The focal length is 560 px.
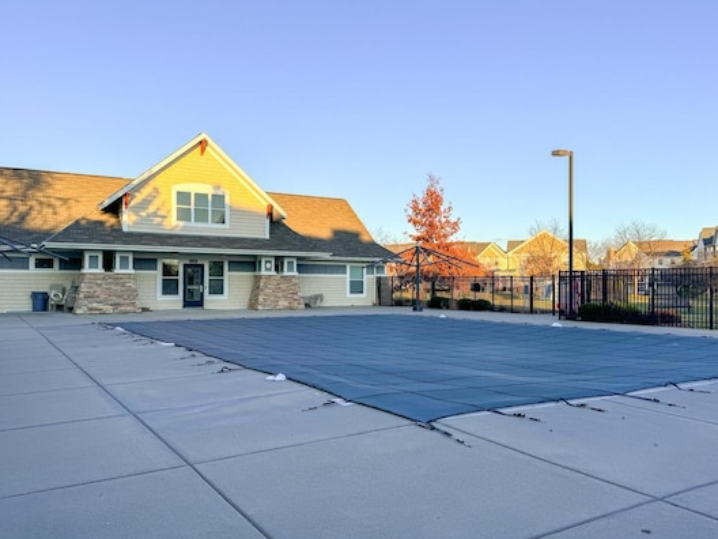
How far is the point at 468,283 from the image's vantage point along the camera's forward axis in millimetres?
35370

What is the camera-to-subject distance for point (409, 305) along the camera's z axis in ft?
91.2

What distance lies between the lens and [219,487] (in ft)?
11.9

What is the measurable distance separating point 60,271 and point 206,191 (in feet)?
21.2

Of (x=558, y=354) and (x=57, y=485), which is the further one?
(x=558, y=354)

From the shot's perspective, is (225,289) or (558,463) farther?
(225,289)

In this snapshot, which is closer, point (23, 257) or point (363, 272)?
point (23, 257)

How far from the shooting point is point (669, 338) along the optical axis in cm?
1305

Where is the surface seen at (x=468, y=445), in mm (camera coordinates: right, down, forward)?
(870, 1398, 4445)

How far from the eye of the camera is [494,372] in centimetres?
792

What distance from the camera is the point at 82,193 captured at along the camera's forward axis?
82.4ft

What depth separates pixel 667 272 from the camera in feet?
58.7

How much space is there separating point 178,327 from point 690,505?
14.1 meters

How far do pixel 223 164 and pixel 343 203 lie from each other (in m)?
9.62

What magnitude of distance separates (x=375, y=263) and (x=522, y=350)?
56.2ft

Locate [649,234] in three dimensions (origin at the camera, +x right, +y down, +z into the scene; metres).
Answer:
(23.43, -2.80, 45.14)

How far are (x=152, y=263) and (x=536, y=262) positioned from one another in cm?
2796

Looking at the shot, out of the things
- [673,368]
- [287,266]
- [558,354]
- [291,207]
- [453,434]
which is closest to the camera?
[453,434]

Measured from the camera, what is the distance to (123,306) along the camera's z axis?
830 inches

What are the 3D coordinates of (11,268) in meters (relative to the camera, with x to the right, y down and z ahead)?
(-13.09, -0.02, 21.21)

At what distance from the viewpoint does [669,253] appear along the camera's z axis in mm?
73802

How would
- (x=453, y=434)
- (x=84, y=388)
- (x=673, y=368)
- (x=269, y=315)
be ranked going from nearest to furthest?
(x=453, y=434) < (x=84, y=388) < (x=673, y=368) < (x=269, y=315)

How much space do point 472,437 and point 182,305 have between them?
20620 mm
